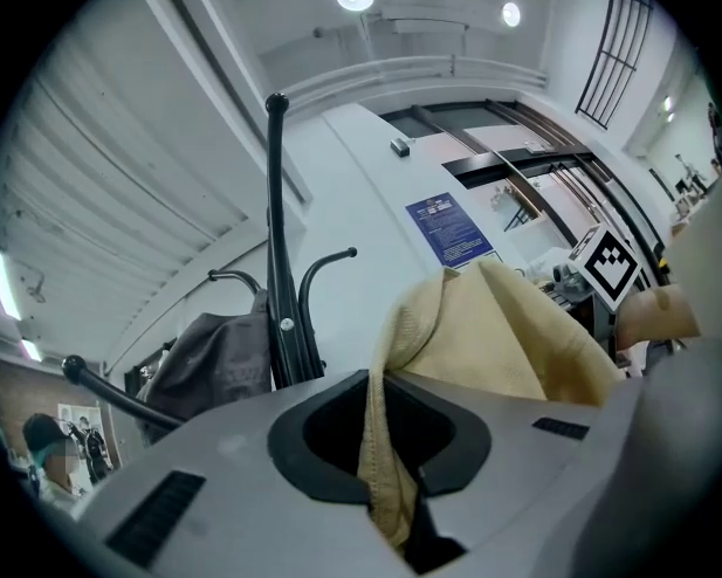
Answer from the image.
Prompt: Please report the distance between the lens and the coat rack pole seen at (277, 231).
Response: 16.7 centimeters

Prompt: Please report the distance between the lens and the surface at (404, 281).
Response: 83.4 centimeters

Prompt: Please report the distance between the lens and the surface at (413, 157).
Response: 109.2 centimeters

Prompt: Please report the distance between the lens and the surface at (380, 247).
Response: 92.2 centimeters

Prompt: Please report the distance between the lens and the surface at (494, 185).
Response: 130.3 centimeters

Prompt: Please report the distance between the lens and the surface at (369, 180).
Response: 110.8 centimeters

